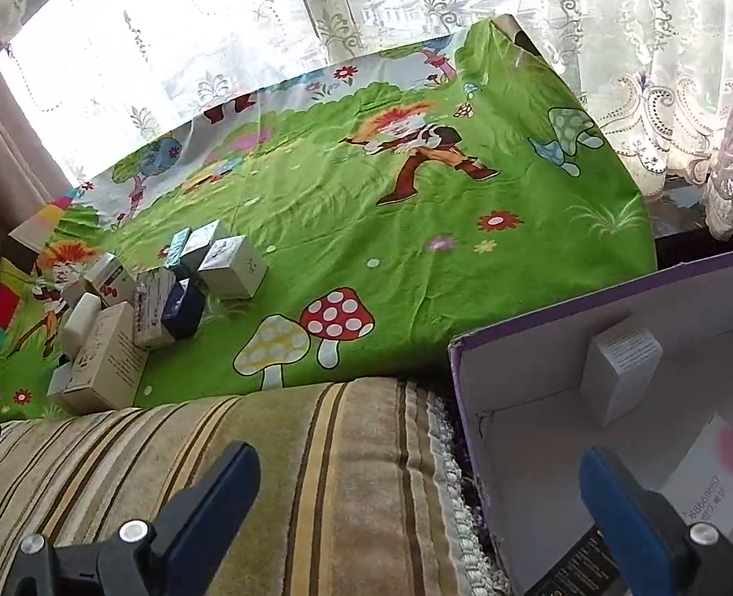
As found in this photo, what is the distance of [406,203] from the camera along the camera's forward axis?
382 millimetres

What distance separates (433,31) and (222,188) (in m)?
0.473

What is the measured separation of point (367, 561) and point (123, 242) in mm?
639

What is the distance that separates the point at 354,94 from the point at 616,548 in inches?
27.37

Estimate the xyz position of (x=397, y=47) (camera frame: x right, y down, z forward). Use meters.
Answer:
(0.042, -0.463, 0.668)

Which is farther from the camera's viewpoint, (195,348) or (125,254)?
(125,254)

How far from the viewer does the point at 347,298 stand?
1.052 ft

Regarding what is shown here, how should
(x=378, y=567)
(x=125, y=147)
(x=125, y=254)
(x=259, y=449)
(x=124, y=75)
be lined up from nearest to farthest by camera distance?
(x=378, y=567) → (x=259, y=449) → (x=125, y=254) → (x=124, y=75) → (x=125, y=147)

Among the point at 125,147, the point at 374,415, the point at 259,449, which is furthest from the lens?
the point at 125,147

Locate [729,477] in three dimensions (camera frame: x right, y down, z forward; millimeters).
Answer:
(247, 122, 185)

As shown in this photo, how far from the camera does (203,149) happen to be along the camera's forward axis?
71.8 centimetres

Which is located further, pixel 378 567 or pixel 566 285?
pixel 566 285

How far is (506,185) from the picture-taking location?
35.7cm

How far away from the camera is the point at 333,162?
49.5cm

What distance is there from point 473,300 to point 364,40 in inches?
24.83

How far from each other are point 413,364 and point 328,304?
0.089m

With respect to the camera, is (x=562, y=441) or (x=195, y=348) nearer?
(x=562, y=441)

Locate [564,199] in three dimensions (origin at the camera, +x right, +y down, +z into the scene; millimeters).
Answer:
(159, -84, 307)

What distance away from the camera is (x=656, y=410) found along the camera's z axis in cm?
26.9

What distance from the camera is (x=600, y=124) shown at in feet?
2.674

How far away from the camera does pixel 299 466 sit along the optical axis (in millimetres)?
171

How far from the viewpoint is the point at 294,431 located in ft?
0.643

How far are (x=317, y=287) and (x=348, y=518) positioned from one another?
0.710 feet
